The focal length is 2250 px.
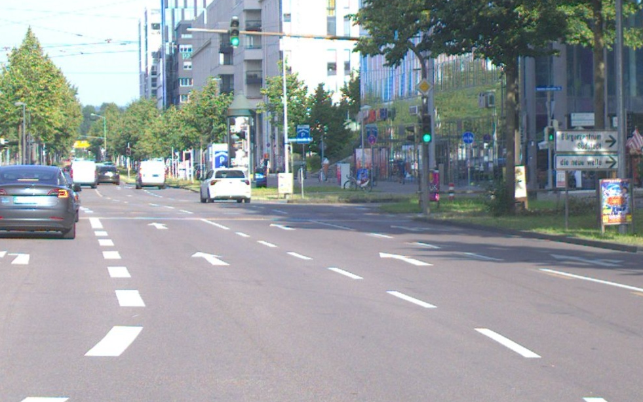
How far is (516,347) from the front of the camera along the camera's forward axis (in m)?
17.2

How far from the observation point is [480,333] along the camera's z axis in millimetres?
18715

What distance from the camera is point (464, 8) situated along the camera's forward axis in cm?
5890

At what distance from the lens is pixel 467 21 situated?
60.3 metres

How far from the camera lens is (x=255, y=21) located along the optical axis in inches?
2596

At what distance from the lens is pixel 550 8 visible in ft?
192

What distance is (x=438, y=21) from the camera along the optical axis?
194 feet
